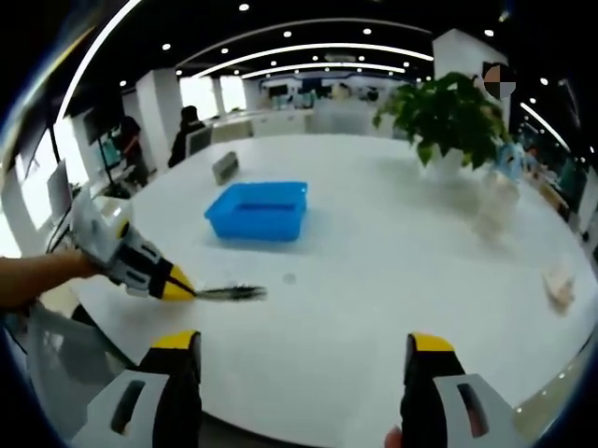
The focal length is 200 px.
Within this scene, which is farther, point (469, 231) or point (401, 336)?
point (469, 231)

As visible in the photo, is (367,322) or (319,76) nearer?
(367,322)

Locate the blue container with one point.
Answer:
(257, 210)

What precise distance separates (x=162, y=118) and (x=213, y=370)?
4.134m

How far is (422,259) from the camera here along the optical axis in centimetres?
27.0

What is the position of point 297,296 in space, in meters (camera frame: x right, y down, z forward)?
(-0.006, 0.076, 0.247)

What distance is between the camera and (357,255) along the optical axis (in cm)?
29.2

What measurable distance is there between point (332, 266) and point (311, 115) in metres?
2.612

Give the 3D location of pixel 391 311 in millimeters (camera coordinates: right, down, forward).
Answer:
(110, 91, 215)

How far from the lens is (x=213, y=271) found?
287 millimetres

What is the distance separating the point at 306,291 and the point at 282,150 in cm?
66.5

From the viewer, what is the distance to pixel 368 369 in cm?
16.6

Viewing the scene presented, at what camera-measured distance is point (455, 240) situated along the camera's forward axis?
0.964 ft

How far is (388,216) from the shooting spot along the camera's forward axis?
1.188ft

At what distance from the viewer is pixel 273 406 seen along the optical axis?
0.465 ft

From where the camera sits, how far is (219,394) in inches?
5.84

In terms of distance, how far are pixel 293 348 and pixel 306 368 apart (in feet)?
0.090

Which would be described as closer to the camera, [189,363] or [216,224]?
[189,363]
